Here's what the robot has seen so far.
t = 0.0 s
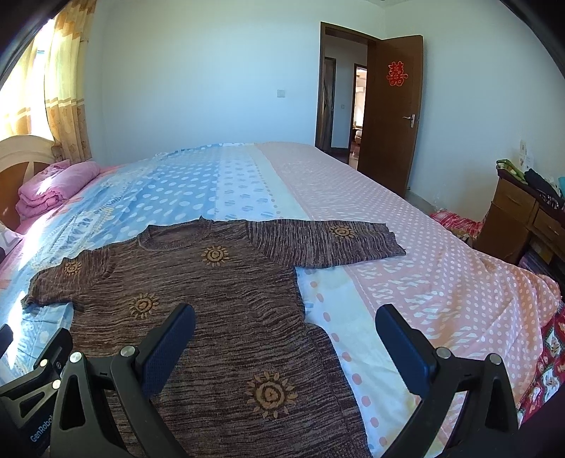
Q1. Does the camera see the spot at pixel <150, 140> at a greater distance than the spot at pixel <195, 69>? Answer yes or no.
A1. Yes

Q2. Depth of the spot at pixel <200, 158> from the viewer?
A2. 1.03 metres

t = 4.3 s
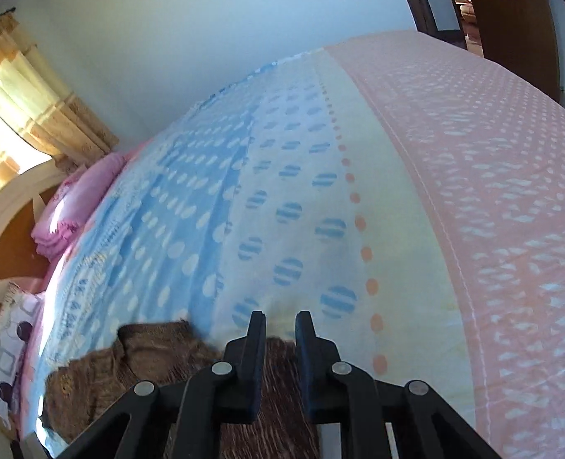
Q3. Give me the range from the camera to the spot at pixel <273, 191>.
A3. 0.31 metres

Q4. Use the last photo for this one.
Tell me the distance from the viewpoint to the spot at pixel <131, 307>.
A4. 0.32 metres

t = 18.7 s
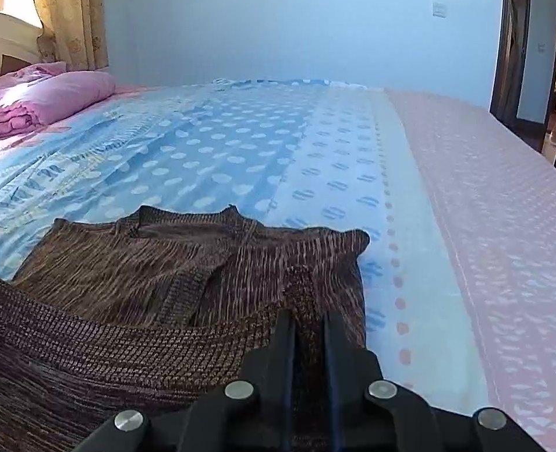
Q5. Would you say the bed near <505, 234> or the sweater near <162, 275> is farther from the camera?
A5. The bed

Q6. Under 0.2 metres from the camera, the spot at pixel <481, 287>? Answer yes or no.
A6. No

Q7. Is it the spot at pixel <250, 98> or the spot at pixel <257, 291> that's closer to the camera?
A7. The spot at pixel <257, 291>

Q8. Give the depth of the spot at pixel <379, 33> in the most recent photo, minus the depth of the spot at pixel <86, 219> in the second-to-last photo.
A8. 1.07 metres

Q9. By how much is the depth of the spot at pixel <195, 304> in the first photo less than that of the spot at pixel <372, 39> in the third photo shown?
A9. 1.67 metres

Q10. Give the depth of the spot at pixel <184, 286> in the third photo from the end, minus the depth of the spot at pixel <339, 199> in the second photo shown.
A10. 0.05 metres

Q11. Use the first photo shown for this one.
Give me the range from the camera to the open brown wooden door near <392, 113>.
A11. 1.98 metres

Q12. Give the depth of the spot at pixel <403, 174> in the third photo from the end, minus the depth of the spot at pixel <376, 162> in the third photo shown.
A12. 1.54 metres

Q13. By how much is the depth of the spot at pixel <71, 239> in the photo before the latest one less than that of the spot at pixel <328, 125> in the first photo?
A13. 2.86 metres

